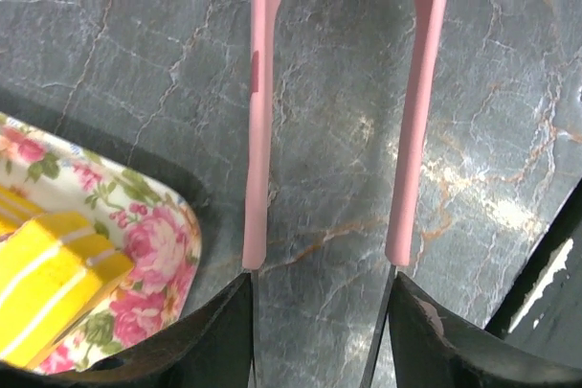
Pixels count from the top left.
If a hook dragged the yellow cake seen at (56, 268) horizontally until it reached the nearer side edge of the picture, would it move right or left?
=> Left
If we cropped this photo down to only its left half, would the yellow cake still be in it?
=> Yes
